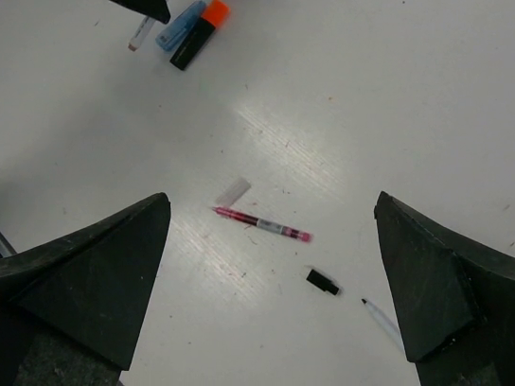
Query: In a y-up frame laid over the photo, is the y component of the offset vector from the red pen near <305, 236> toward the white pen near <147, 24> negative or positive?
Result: positive
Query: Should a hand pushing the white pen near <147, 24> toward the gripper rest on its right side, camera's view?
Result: no
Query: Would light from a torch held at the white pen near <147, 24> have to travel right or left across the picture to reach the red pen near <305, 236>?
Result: right
